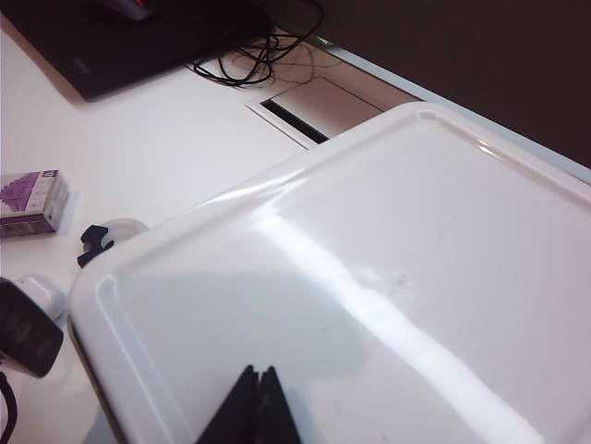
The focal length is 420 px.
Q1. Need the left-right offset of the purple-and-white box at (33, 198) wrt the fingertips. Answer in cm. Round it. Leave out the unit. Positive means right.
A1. -21

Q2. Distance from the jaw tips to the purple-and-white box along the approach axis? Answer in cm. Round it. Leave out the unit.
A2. 23

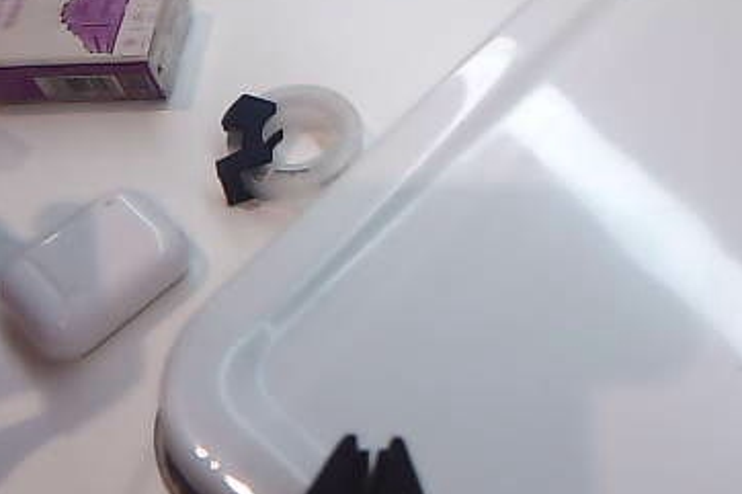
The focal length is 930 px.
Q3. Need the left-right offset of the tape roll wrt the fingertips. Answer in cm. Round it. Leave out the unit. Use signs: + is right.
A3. -5

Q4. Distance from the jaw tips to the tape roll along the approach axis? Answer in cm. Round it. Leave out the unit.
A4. 24

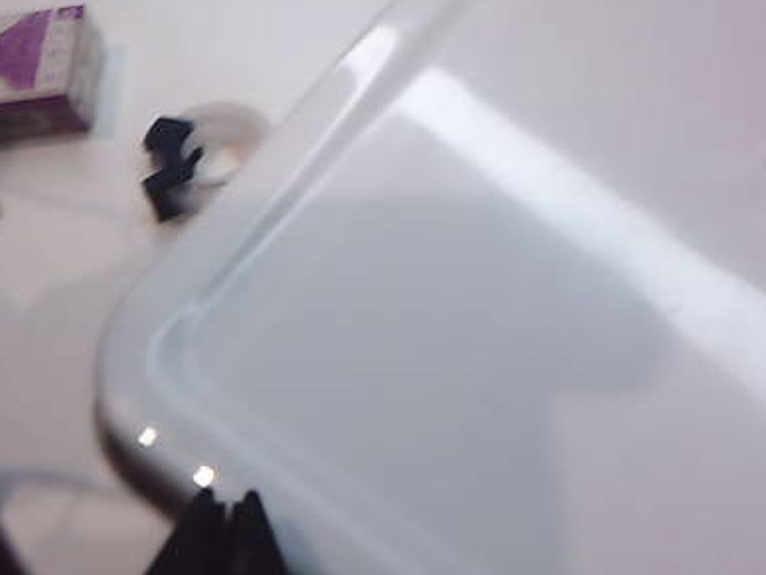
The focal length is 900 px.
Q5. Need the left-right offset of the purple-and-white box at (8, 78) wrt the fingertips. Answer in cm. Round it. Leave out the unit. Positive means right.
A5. -12

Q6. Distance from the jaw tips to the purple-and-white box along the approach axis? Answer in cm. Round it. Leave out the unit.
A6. 27

